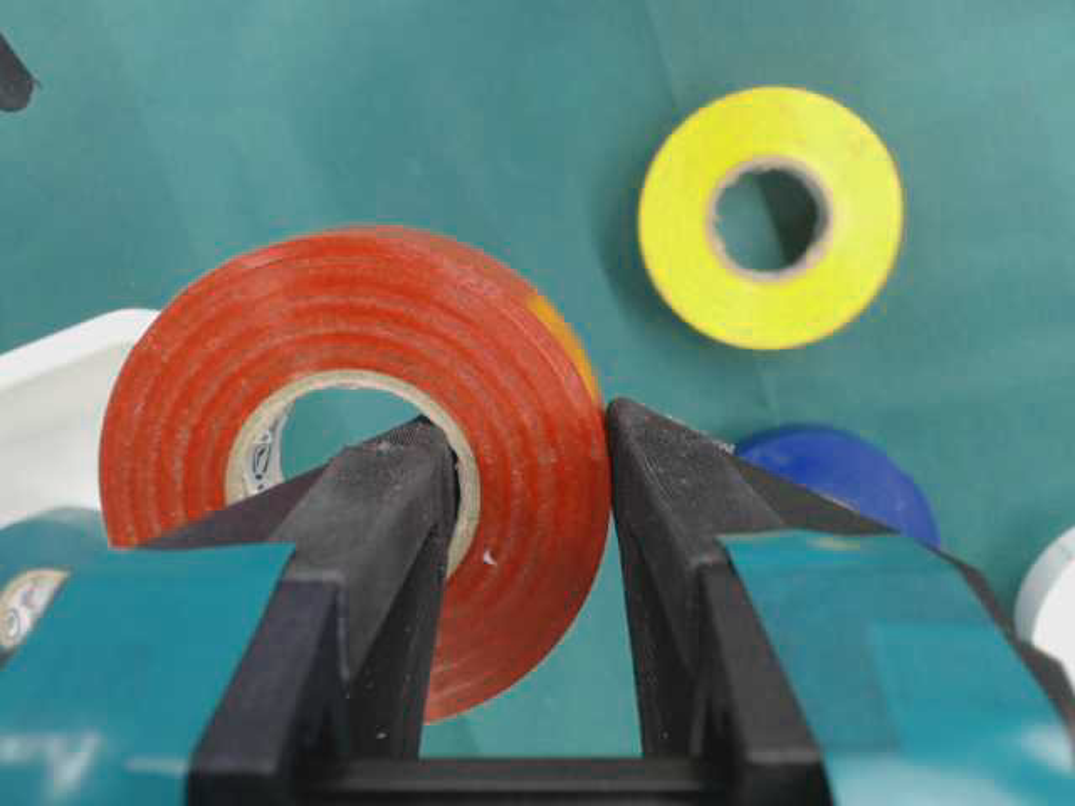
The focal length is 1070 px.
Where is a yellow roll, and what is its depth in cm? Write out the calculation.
Pixel: (800, 133)
Opposite edges: (639, 218), (901, 218)
Size in the image = 901 - 639 = 262 px
Actual size: about 7.5 cm
Depth = focal length * actual size / size in the image = 1070 * 7.5 / 262 = 30.6 cm
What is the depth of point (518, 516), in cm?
15.0
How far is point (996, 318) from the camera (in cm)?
32.8
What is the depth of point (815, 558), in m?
0.089
